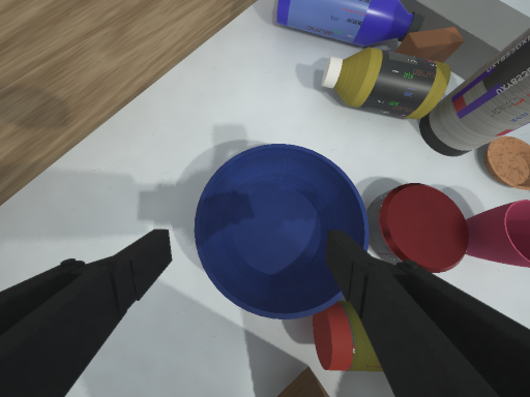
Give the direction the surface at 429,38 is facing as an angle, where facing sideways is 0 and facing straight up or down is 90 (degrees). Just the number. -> 90
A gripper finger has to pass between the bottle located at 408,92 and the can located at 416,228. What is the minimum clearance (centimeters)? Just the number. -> 8.9
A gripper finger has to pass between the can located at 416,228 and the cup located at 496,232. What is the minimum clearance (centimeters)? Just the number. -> 0.8
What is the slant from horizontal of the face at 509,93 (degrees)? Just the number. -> 90
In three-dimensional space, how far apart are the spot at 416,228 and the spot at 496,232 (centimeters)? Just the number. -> 6.1
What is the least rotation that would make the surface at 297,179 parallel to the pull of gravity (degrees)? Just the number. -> 34
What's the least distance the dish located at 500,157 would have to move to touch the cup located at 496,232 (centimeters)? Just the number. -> 5.8
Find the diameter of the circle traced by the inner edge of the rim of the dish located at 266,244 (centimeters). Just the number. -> 13.8
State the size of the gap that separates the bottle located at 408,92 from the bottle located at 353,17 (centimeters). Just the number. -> 4.6
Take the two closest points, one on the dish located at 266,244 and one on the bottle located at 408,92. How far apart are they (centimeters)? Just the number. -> 9.6
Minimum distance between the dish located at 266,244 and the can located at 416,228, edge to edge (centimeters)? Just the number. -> 2.4
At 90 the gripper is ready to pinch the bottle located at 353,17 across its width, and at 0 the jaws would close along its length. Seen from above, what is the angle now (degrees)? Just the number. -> 15
